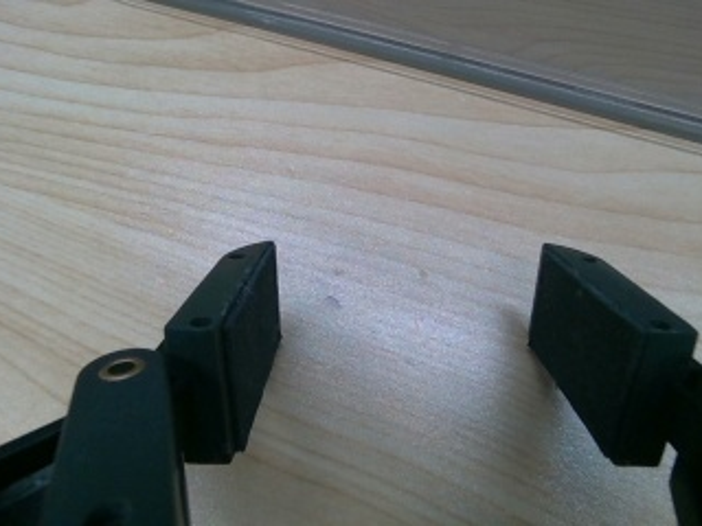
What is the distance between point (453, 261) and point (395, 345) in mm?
26

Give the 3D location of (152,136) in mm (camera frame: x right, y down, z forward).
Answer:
(-58, -37, 141)

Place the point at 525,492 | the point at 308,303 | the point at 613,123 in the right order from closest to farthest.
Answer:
the point at 525,492, the point at 308,303, the point at 613,123

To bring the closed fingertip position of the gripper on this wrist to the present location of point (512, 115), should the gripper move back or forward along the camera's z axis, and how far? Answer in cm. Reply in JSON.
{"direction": "forward", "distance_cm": 3.0}

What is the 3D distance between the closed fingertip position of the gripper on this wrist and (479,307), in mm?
18

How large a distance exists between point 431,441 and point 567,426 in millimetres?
29

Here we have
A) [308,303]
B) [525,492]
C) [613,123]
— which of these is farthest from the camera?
[613,123]

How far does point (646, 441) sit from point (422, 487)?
4.3 centimetres

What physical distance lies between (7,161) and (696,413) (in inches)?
6.67

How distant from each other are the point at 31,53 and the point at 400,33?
12.2 cm

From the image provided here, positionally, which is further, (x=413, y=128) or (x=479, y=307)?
(x=413, y=128)

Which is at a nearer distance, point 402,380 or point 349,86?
point 402,380

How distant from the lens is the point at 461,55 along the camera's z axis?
0.154 metres

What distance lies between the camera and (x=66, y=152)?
13.9 centimetres

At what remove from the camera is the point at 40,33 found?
0.540 feet

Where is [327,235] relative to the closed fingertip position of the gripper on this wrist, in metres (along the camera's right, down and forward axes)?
(-0.019, -0.013, 0.011)

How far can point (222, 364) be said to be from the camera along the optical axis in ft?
0.216

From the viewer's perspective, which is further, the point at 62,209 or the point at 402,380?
the point at 62,209

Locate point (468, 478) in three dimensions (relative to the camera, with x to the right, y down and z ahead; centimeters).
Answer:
(2.4, 4.3, 9.5)

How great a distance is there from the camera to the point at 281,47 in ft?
0.519

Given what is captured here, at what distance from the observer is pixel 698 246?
119 mm

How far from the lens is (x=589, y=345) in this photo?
75 millimetres

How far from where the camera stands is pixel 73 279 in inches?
4.68

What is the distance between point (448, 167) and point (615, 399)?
80 millimetres

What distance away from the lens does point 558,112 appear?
0.465 ft

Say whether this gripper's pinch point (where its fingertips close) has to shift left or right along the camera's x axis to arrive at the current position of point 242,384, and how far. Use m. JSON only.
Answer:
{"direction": "left", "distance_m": 0.029}

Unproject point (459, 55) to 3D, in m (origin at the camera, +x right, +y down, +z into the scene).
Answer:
(0.036, -0.068, 0.154)
